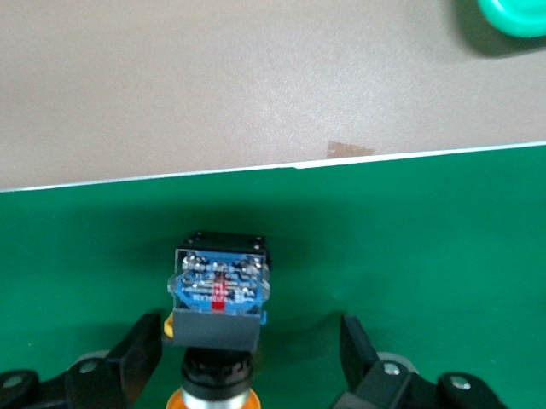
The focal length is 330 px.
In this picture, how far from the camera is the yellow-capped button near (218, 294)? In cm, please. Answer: 12 centimeters
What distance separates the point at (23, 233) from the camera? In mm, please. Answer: 141 millimeters
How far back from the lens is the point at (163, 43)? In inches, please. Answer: 8 inches
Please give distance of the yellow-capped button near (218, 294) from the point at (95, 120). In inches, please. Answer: 6 inches
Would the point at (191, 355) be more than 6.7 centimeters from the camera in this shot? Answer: yep
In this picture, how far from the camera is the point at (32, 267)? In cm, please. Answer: 14 centimeters
